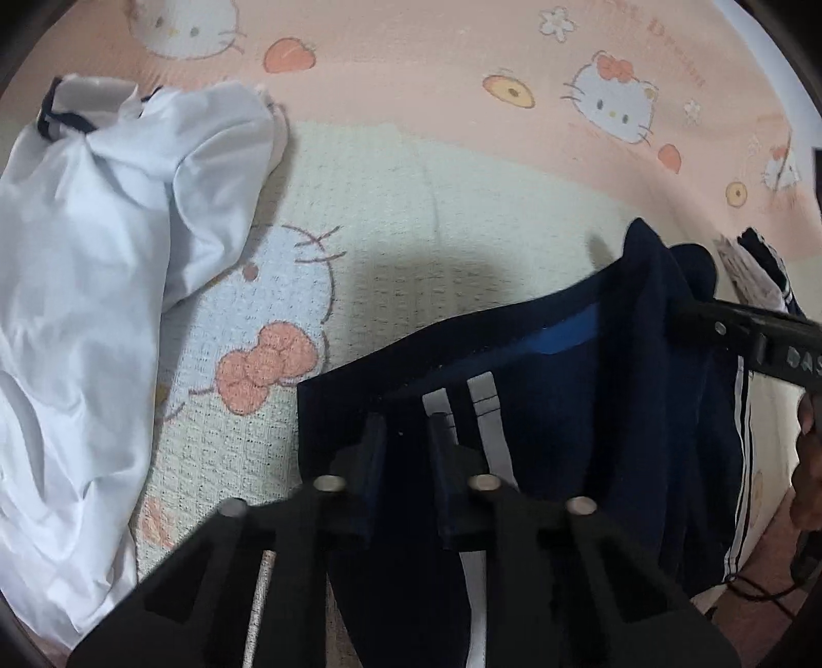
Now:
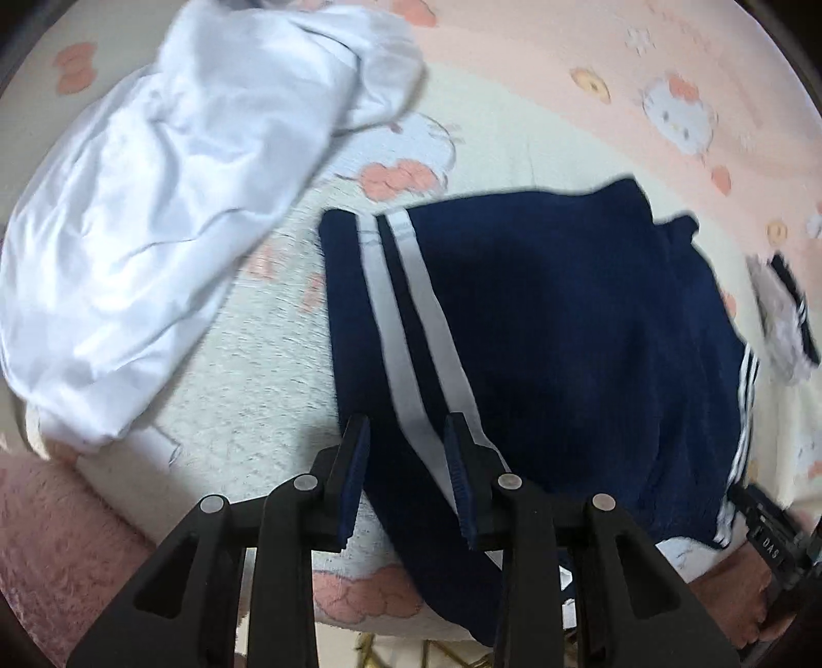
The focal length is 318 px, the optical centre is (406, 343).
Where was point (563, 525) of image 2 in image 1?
on the gripper
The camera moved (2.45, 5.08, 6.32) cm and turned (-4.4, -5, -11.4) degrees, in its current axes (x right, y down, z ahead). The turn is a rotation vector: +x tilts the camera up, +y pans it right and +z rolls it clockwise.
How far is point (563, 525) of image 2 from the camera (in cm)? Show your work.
Same point in image 1: it moves with the camera, so can't triangulate
Depth by eye ≈ 6.1 cm
